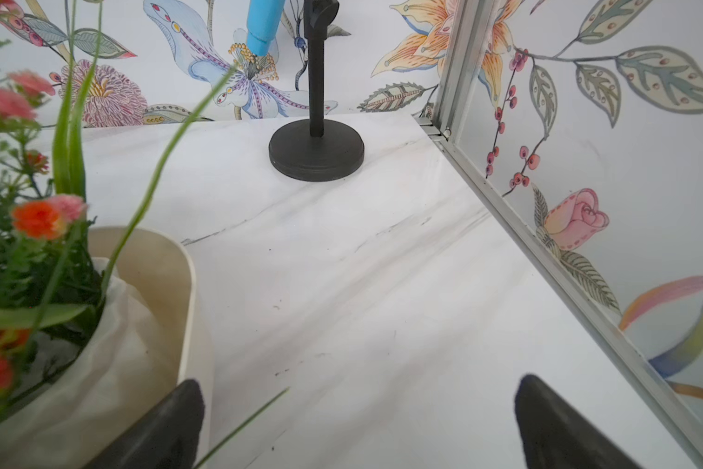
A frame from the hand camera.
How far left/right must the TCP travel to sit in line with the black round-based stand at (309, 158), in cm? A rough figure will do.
5 centimeters left
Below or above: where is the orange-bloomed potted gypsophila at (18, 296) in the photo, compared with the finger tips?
Above
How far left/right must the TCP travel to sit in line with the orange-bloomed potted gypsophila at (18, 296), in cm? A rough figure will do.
10 centimeters left
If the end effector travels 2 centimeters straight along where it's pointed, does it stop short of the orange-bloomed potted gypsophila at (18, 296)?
No
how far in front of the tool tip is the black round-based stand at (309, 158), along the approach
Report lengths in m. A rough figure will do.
0.27 meters
